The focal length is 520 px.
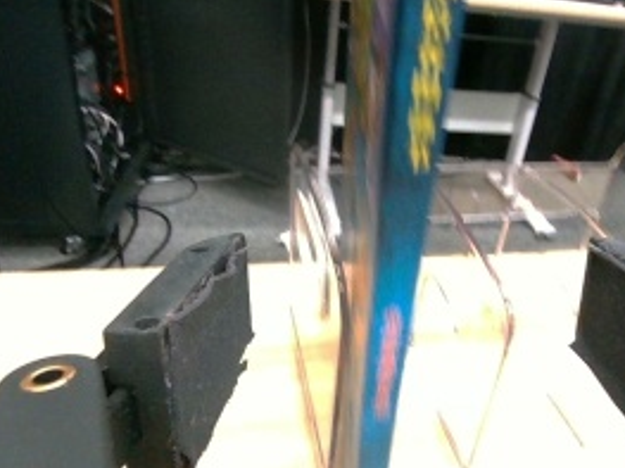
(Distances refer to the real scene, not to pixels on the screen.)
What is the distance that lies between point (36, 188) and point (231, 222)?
54.6cm

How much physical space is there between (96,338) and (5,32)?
43.89 inches

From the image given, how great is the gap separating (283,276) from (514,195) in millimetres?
192

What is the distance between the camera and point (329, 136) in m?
1.771

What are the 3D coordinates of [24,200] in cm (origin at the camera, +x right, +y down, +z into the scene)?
(-73.9, -8.6, 142.1)

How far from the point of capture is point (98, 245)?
1.529 meters

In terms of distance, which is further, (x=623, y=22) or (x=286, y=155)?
(x=286, y=155)

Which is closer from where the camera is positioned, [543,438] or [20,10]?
[543,438]

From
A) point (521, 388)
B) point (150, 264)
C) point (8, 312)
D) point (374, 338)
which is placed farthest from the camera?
point (150, 264)

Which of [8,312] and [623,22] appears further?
[623,22]

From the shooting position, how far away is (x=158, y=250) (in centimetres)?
155.5

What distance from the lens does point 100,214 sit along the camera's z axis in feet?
4.919

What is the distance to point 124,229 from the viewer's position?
1.633 meters

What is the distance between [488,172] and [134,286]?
27.4cm

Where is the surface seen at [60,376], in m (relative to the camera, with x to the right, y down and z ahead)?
(-0.031, 0.018, 0.068)

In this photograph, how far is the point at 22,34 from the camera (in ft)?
3.970

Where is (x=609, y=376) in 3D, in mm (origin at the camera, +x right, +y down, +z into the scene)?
(53, 26, 87)

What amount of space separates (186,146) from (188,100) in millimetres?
173

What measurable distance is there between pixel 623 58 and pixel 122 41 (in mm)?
1935

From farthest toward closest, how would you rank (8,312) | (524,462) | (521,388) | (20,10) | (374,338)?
1. (20,10)
2. (8,312)
3. (521,388)
4. (524,462)
5. (374,338)

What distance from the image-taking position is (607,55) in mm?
2021

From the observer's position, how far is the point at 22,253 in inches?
58.30

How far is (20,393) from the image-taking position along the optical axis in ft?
0.211
